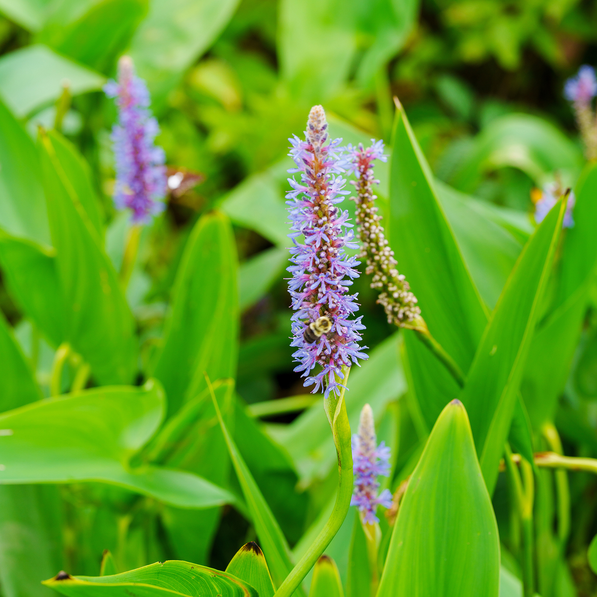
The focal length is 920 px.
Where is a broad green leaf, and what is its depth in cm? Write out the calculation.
Location: (430, 273)
Edges: (401, 109), (452, 397)
Apparent size = √((452 - 401)² + (397 - 109)²) = 292 px
Real size ≈ 14.2 cm
Depth = focal length × real size / apparent size = 920 × 14.2 / 292 = 44.7 cm
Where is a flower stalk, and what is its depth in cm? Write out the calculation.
Location: (386, 260)
Edges: (348, 146), (461, 386)
Apparent size = √((461 - 348)² + (386 - 146)²) = 265 px
Real size ≈ 10.6 cm
Depth = focal length × real size / apparent size = 920 × 10.6 / 265 = 36.8 cm
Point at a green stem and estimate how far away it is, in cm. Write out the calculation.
Location: (559, 483)
Edges: (551, 423), (563, 548)
Apparent size = √((563 - 551)² + (548 - 423)²) = 126 px
Real size ≈ 7.0 cm
Depth = focal length × real size / apparent size = 920 × 7.0 / 126 = 51.1 cm
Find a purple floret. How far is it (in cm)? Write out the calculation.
Location: (322, 258)
Edges: (312, 108), (326, 397)
Apparent size = √((326 - 312)² + (397 - 108)²) = 289 px
Real size ≈ 10.2 cm
Depth = focal length × real size / apparent size = 920 × 10.2 / 289 = 32.5 cm
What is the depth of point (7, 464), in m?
0.435
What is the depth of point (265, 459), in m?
0.572
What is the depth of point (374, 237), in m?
0.362
